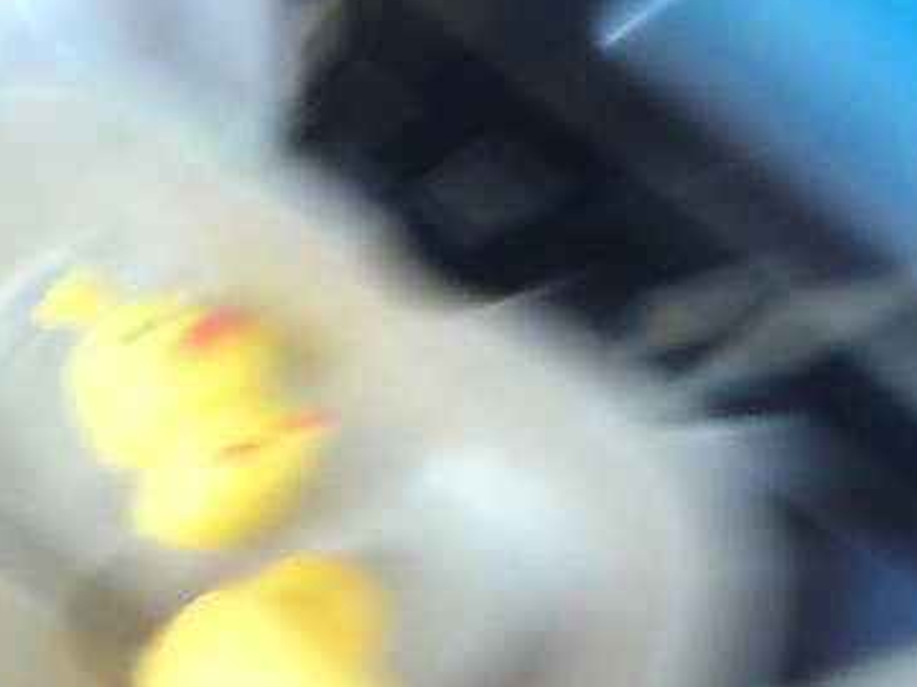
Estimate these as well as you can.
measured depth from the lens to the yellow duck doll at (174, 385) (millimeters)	219
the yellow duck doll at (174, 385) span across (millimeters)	41
